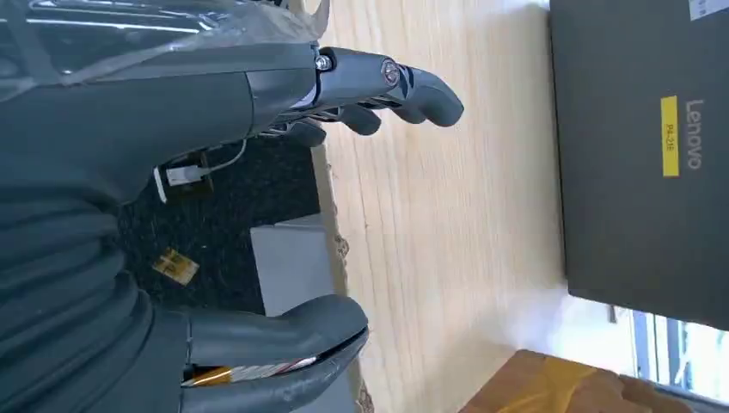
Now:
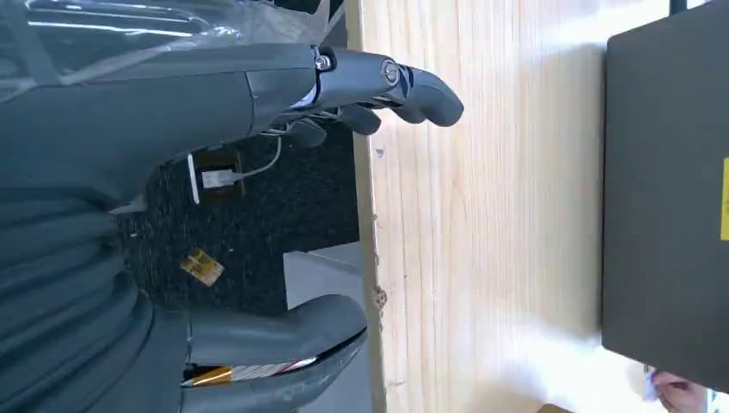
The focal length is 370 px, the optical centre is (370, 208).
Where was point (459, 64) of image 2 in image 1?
[403, 17]
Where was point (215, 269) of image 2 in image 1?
[189, 268]
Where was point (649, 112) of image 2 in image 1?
[593, 63]
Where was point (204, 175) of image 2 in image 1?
[168, 172]
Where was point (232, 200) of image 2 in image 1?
[201, 196]
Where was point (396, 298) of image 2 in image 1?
[359, 247]
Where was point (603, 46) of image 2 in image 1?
[546, 4]
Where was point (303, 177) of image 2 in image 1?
[272, 168]
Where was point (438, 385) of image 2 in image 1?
[409, 333]
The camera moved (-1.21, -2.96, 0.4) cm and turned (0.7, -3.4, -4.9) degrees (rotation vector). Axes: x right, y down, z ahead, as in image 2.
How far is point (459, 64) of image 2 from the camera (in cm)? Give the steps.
Same point in image 1: (403, 17)
Lens distortion: small
Corrected for the turn = (403, 17) rotated by (-0.7, 3.4, 4.9) degrees = (441, 26)
Disparity in y = 26 - 64 = -38 px
Pixels from centre = 26 - 208 = -182 px
Depth = (focal length × move down - pixels from centre × move ahead) / disparity = (370 × (-2.96) - (-182) × 0.4) / (-38) = (-1095.2 - (-72.8)) / (-38) = -1022.4 / (-38) = 26.9 cm
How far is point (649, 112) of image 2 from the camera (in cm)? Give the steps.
Same point in image 1: (593, 63)
Lens distortion: small
Corrected for the turn = (593, 63) rotated by (-0.7, 3.4, 4.9) degrees = (635, 84)
Disparity in y = 84 - 112 = -28 px
Pixels from centre = 84 - 208 = -124 px
Depth = (focal length × move down - pixels from centre × move ahead) / disparity = (370 × (-2.96) - (-124) × 0.4) / (-28) = (-1095.2 - (-49.6)) / (-28) = -1045.6 / (-28) = 37.3 cm
